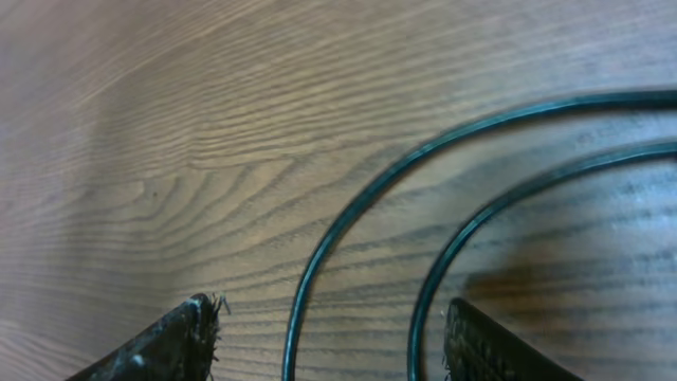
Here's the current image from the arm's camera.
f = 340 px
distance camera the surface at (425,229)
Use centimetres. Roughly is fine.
I'd estimate 13cm.
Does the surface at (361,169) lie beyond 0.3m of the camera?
no
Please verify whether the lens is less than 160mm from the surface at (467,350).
yes
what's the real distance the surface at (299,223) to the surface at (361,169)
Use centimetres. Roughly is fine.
Around 4cm, point to point.
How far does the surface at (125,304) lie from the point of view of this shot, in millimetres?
I'd estimate 231mm.
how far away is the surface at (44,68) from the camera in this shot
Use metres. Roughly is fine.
Somewhere near 0.37m.
